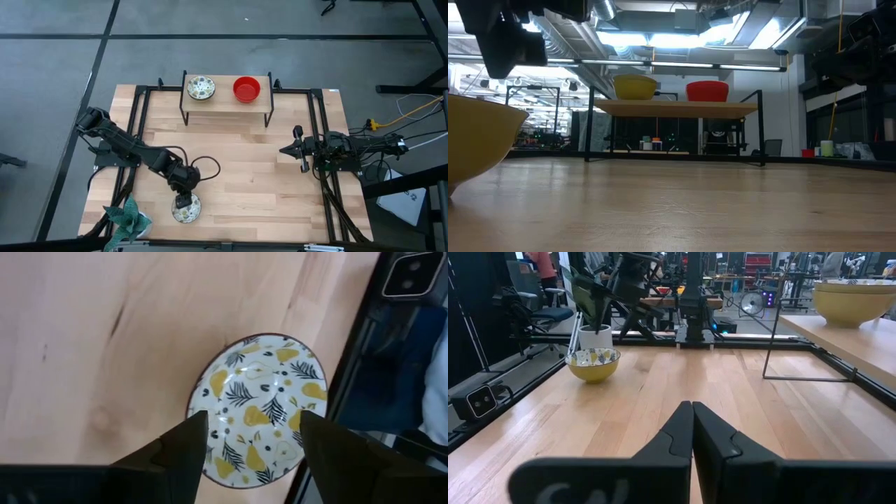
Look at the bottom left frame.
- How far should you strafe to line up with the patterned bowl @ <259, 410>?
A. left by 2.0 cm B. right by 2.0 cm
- B
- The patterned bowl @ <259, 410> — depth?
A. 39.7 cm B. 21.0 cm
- B
